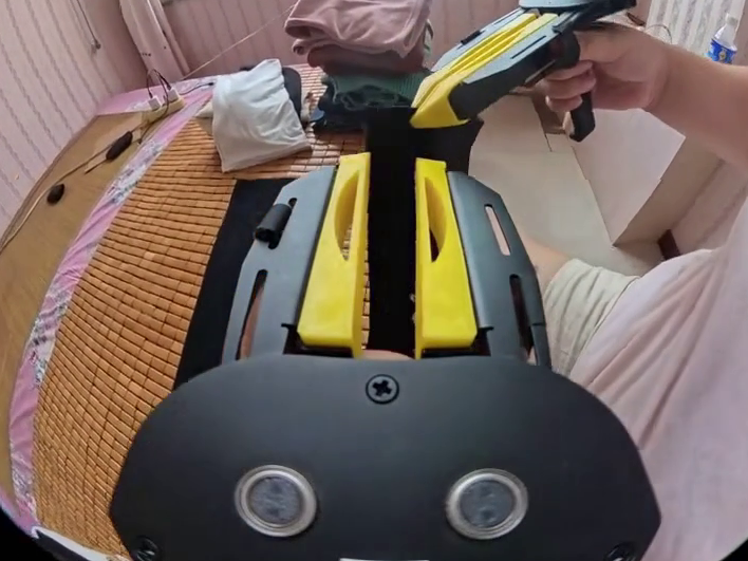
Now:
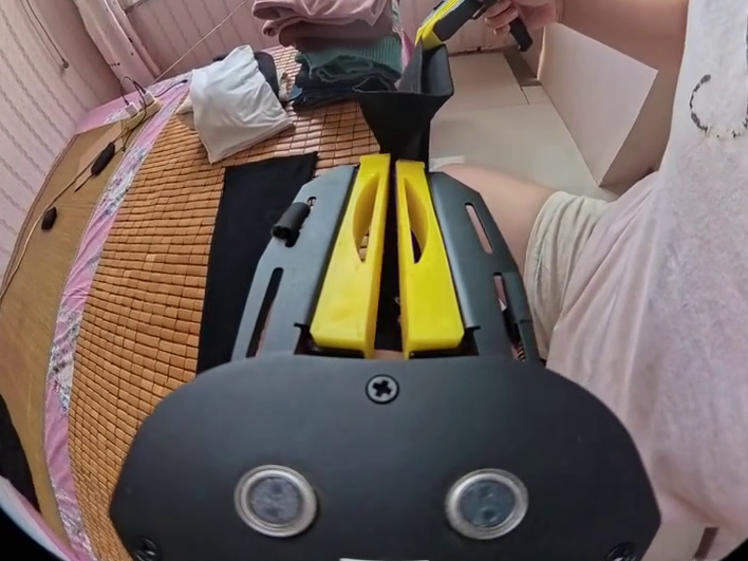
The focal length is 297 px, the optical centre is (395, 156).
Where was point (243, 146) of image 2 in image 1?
[257, 160]
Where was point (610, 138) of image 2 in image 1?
[630, 197]
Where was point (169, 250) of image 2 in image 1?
[168, 252]
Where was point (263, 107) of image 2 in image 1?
[283, 125]
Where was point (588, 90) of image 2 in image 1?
[614, 144]
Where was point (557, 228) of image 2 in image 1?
[568, 300]
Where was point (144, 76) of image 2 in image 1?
[172, 71]
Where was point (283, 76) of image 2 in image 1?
[308, 96]
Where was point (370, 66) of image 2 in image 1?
[395, 99]
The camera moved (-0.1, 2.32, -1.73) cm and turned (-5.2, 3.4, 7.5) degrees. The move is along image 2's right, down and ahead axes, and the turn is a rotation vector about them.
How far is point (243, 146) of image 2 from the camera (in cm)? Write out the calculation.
Match in image 1: (257, 160)
Lens distortion: too large to triangulate
Depth by eye: about 70.9 cm
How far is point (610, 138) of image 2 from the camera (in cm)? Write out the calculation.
Match in image 1: (630, 197)
Lens distortion: too large to triangulate
Depth by eye: about 92.8 cm
